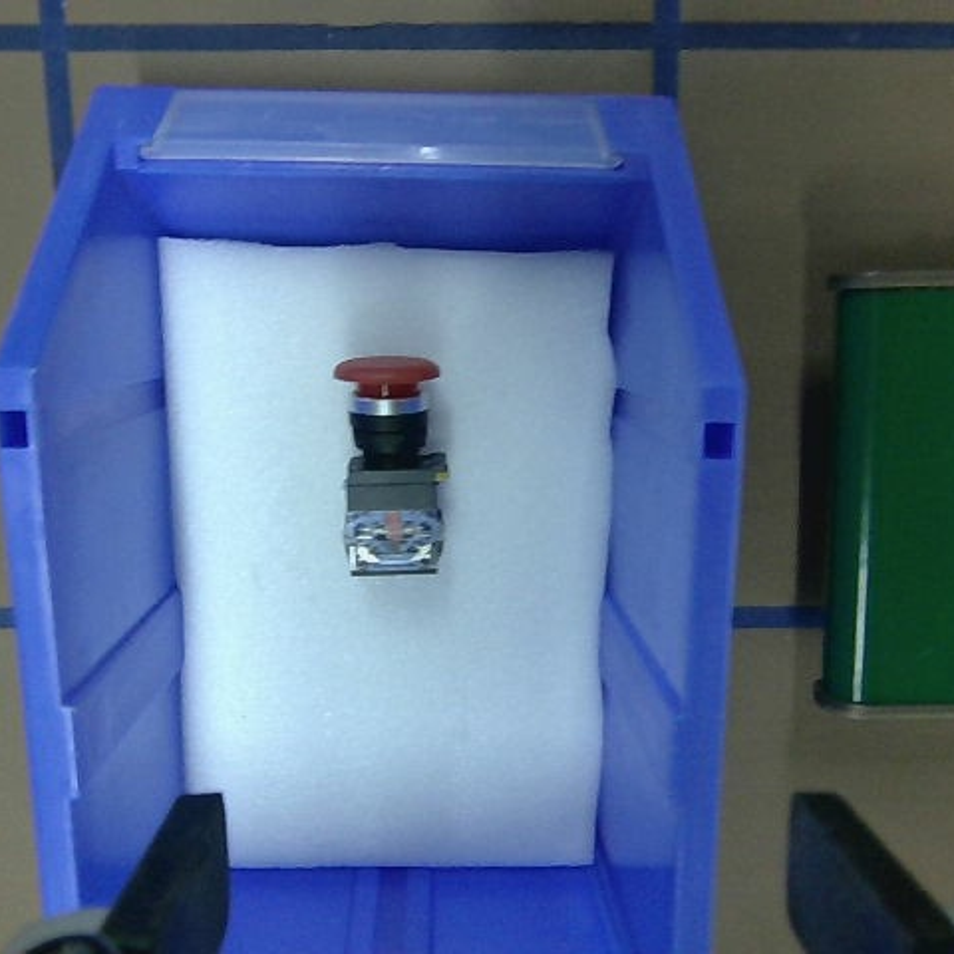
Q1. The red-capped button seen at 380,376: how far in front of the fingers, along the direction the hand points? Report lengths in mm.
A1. 178 millimeters

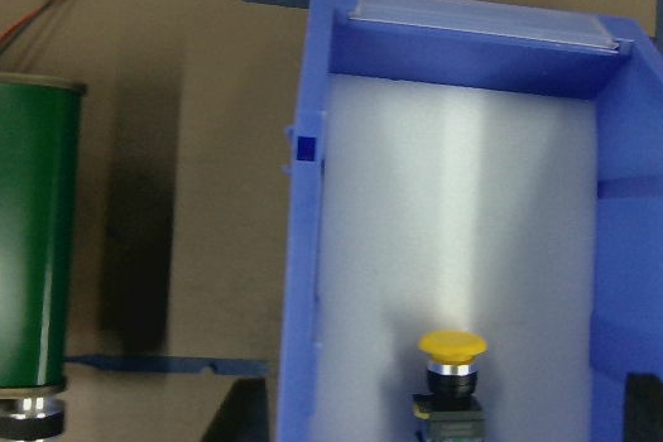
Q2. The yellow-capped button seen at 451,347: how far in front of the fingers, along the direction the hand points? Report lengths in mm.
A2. 196 millimeters

